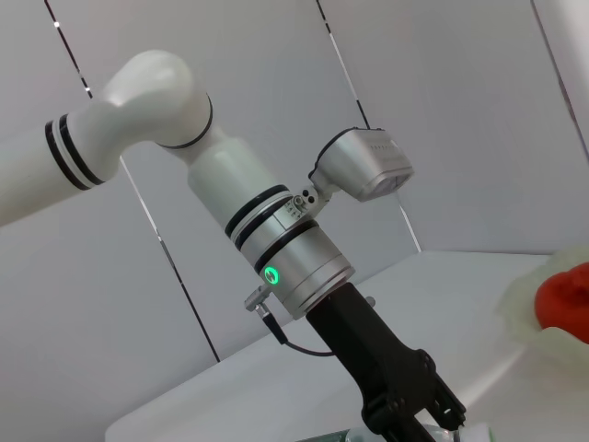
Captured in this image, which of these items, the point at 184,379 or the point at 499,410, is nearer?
the point at 499,410

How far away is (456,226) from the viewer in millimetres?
876

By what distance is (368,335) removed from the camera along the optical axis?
381 millimetres

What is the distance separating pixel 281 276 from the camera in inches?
15.53

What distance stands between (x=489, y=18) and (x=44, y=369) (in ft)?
2.518

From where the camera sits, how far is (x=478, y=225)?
0.830 meters

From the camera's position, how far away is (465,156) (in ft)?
2.575

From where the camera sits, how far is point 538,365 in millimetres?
497

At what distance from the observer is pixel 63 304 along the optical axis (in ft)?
2.732

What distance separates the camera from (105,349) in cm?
85.4

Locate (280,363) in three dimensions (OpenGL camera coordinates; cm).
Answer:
(-2.8, -19.4, -76.8)

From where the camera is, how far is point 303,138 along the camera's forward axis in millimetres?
925

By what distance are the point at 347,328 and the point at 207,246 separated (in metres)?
0.544

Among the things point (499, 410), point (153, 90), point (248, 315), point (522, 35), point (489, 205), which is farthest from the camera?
point (248, 315)

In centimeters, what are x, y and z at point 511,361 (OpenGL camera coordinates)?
(19.6, -12.9, -52.3)

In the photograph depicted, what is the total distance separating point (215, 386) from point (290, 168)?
1.190ft

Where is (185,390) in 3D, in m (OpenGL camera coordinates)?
(-0.170, -0.249, -0.827)

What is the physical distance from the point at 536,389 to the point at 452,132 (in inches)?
16.39

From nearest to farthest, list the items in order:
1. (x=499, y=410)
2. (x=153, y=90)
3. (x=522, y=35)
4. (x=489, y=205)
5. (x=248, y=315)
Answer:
(x=153, y=90)
(x=499, y=410)
(x=522, y=35)
(x=489, y=205)
(x=248, y=315)

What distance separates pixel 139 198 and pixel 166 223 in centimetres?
5.5

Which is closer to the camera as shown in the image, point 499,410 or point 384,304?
point 499,410

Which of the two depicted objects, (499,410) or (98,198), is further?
(98,198)

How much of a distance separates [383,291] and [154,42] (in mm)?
517
